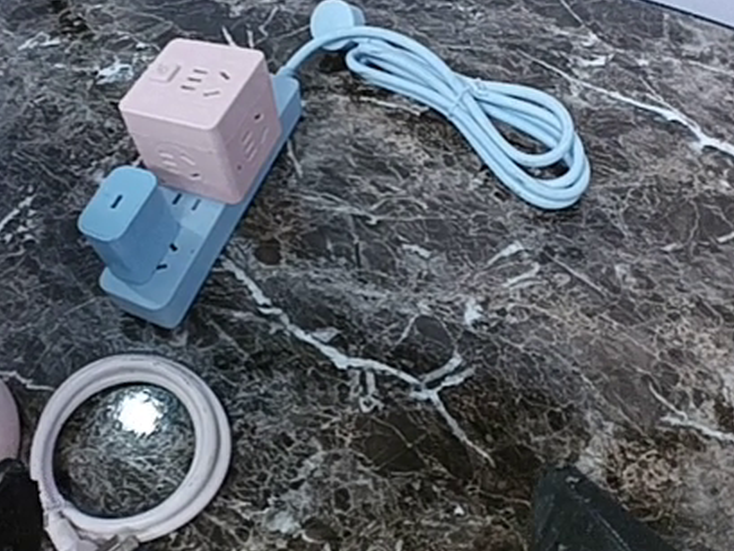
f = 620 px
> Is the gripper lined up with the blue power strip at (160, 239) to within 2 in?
No
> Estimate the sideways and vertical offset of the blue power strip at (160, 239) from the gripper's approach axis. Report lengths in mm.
It's 64 mm left and 66 mm down in the gripper's frame.
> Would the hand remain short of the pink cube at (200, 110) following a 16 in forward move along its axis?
No
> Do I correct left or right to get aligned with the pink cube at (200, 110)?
Left, as far as I can tell.
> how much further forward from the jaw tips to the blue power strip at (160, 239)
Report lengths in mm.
204 mm ahead.
